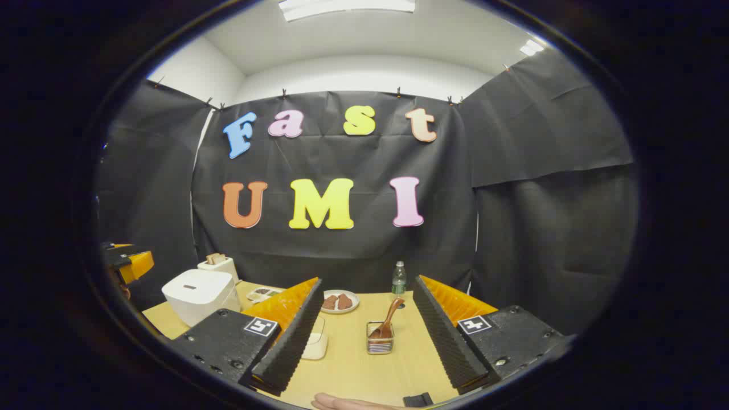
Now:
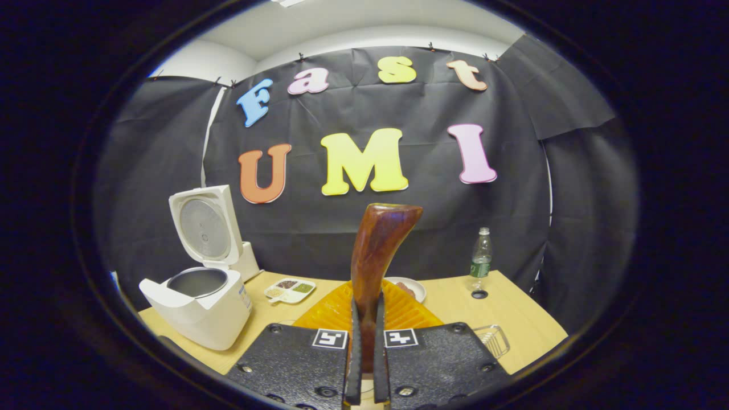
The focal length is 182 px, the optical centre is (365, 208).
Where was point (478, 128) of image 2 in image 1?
[415, 181]
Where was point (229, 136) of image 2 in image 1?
[215, 163]
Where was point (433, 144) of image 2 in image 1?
[376, 194]
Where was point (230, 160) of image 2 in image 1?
[216, 187]
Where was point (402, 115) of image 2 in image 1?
[356, 167]
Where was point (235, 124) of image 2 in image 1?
[221, 153]
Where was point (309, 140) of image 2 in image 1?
[281, 181]
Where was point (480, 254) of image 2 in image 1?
[397, 279]
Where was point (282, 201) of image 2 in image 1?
[257, 228]
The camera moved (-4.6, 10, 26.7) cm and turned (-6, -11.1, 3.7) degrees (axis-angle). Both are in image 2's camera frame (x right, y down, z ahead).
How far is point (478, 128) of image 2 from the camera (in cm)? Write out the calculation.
Same point in image 1: (415, 181)
Lens distortion: too large to triangulate
Depth by eye ~ 62.3 cm
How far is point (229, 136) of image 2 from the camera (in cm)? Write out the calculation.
Same point in image 1: (215, 163)
Lens distortion: too large to triangulate
Depth by eye ~ 72.2 cm
